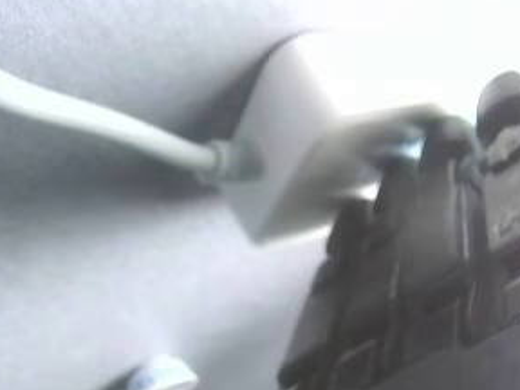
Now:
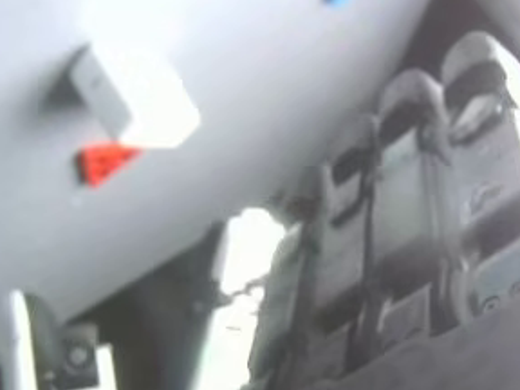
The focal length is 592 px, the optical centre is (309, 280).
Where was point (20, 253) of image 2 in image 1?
[270, 365]
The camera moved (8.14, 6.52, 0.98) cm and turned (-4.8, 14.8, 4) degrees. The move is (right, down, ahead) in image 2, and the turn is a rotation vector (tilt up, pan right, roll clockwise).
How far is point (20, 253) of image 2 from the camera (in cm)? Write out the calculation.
Match in image 1: (270, 365)
Lens distortion: small
With the camera's turn undone = (270, 365) rotated by (4.8, -14.8, -4) degrees = (116, 326)
Shift in x = 116 - 20 = 96 px
Pixels from centre = 116 - 309 = -193 px
Depth = (focal length * move right - pixels from centre * move ahead) / shift = (592 * 8.14 - (-193) * 0.98) / 96 = (4818.88 - (-189.14)) / 96 = 5008.02 / 96 = 52.2 cm
